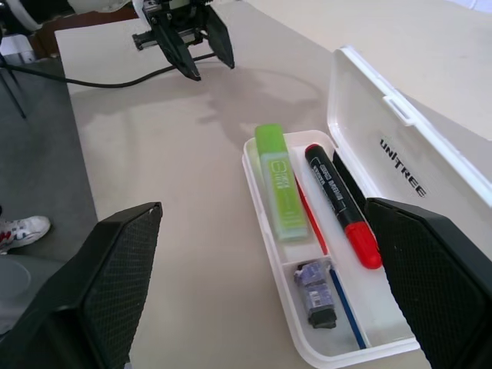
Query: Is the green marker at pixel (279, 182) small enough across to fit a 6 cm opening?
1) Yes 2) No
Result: 1) Yes
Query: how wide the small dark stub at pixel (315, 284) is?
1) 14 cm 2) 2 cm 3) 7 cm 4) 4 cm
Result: 2) 2 cm
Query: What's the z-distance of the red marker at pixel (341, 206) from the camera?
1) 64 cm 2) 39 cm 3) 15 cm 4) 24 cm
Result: 4) 24 cm
